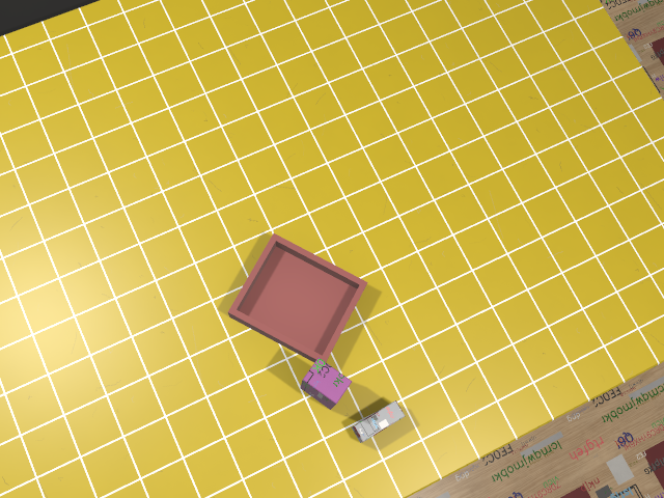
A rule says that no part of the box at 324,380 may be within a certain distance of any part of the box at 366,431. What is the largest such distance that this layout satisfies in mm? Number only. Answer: 30
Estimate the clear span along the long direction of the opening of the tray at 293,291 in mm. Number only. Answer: 108
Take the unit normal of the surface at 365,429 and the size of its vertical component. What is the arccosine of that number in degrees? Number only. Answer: 0
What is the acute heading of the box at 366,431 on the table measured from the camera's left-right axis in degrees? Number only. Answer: 31
